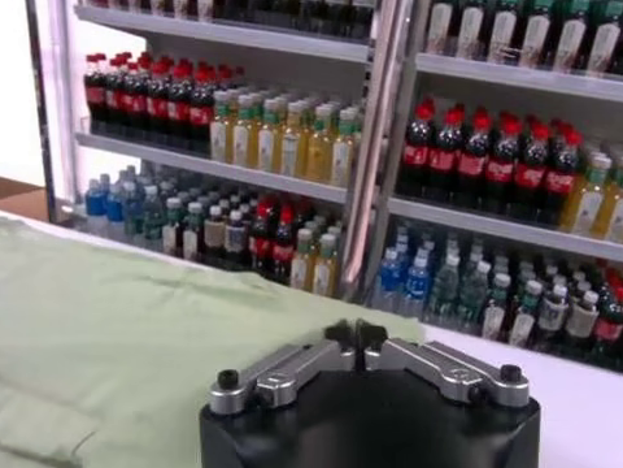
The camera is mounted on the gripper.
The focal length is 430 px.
Depth of pixel (428, 290) from the viewer?
(a) 12.0 inches (b) 46.3 inches (c) 23.6 inches

(b) 46.3 inches

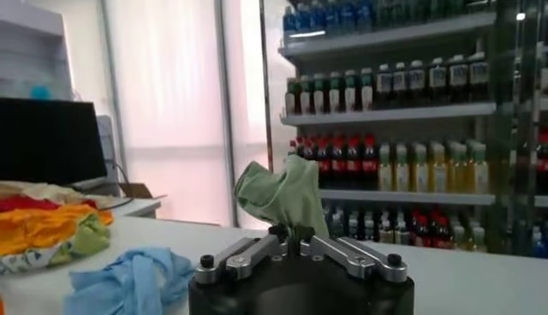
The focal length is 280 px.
Depth of pixel (256, 68) from the viewer?
(a) 37.2 inches (b) 80.0 inches (c) 17.3 inches

(b) 80.0 inches

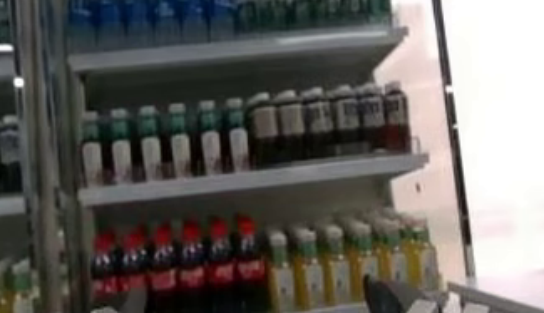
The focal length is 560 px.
Depth of pixel (397, 74) from the viewer?
(a) 74.6 inches (b) 46.3 inches

(a) 74.6 inches

